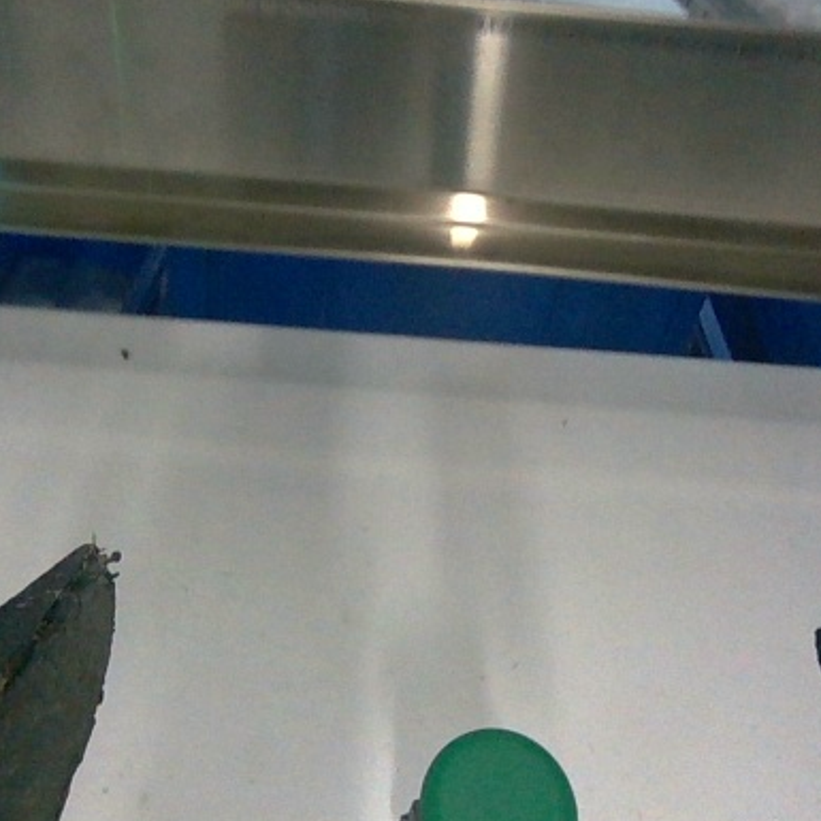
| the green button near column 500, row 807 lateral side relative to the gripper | Right |
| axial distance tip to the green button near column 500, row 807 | 1.8 in |
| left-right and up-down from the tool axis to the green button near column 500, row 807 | Right 0.6 in; down 4.5 in |
